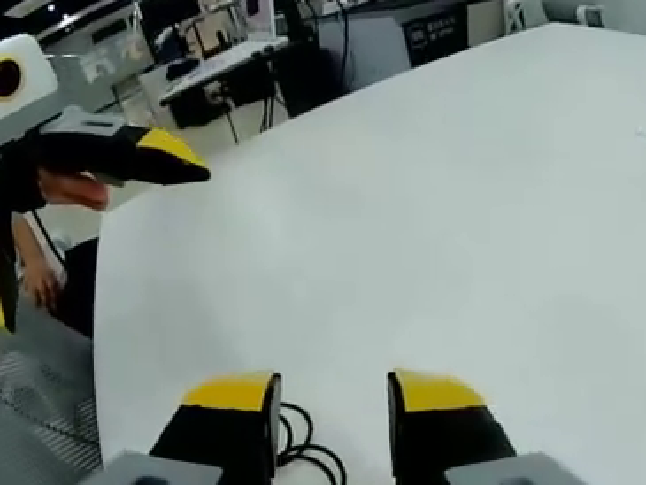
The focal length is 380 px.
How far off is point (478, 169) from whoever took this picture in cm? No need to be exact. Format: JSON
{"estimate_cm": 33}

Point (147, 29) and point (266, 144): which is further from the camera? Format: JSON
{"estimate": "point (147, 29)"}

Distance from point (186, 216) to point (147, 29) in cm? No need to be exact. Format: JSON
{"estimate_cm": 371}

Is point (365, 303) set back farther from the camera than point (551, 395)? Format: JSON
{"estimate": true}

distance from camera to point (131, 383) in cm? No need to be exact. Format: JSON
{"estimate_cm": 24}

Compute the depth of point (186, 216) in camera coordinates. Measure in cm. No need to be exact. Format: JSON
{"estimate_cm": 42}

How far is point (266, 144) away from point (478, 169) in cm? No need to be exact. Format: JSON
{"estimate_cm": 31}

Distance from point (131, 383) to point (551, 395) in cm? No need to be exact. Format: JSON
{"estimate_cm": 27}

